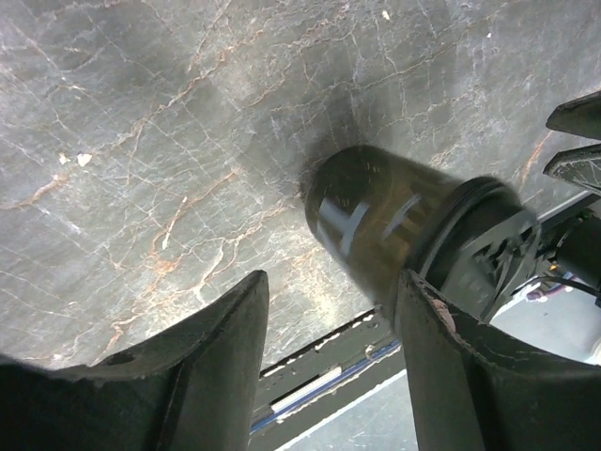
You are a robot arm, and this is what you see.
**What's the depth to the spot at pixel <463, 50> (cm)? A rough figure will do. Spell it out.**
twenty-four centimetres

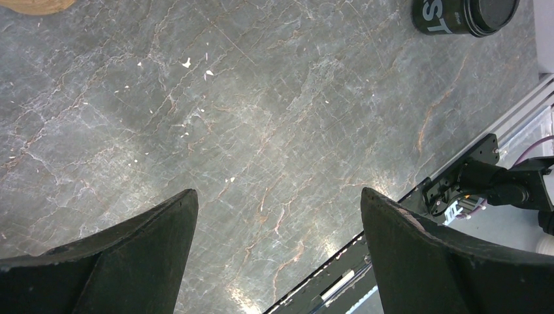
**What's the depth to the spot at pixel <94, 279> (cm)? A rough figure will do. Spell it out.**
seven centimetres

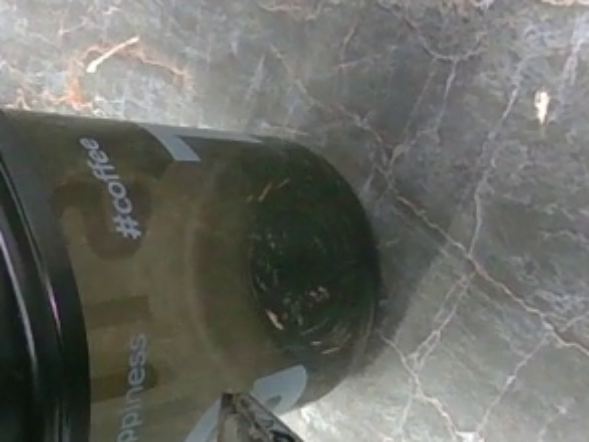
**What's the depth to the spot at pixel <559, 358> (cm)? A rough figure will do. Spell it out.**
eighteen centimetres

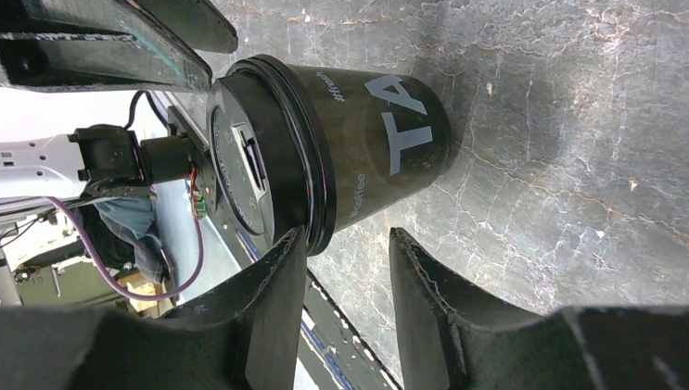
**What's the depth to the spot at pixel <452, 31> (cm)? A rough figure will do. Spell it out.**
twenty centimetres

